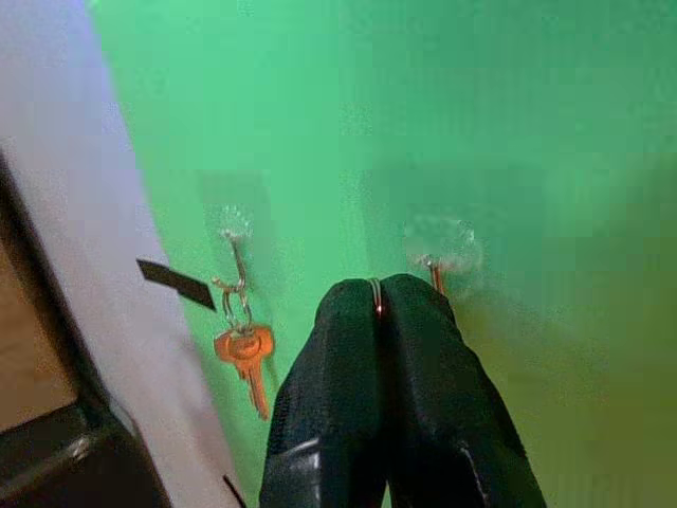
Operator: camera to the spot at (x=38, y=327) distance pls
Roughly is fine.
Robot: Somewhere near 0.62 meters.
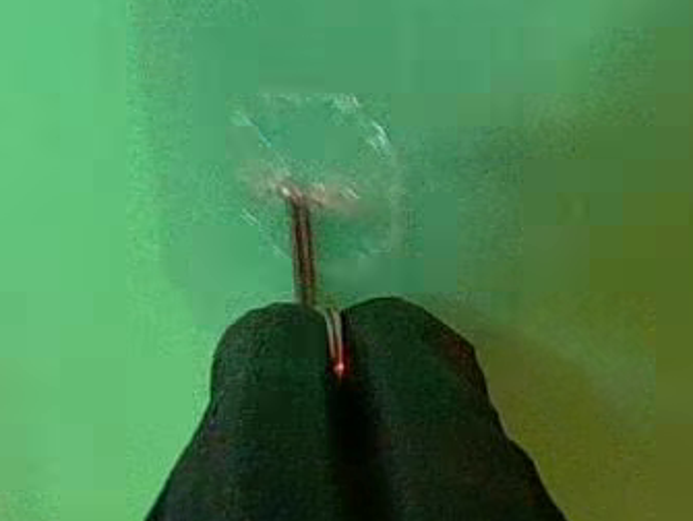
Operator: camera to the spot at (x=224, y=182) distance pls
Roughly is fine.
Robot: Somewhere near 0.11 meters.
